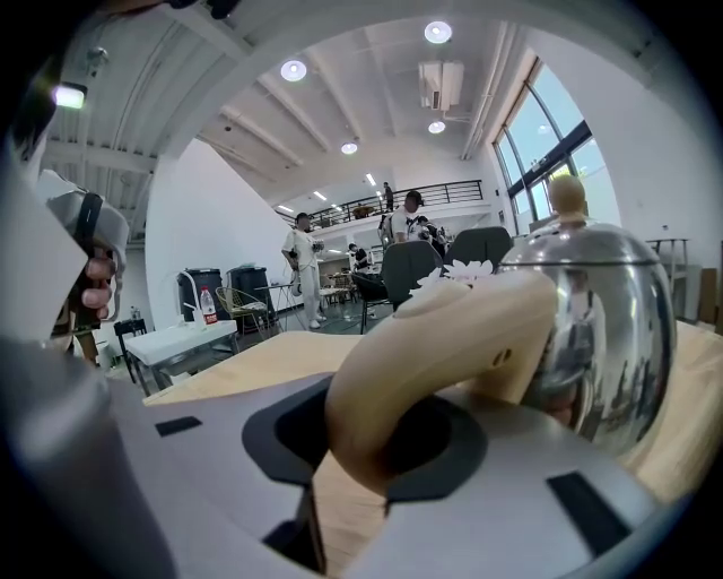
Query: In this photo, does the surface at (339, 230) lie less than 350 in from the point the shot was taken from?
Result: Yes.
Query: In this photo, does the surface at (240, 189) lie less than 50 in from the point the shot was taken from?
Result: No.
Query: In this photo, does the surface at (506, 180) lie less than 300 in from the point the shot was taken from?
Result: Yes.
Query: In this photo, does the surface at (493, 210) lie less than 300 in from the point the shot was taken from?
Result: Yes.
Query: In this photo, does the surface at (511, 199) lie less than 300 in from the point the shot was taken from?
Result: Yes.
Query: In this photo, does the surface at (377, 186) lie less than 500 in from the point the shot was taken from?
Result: Yes.
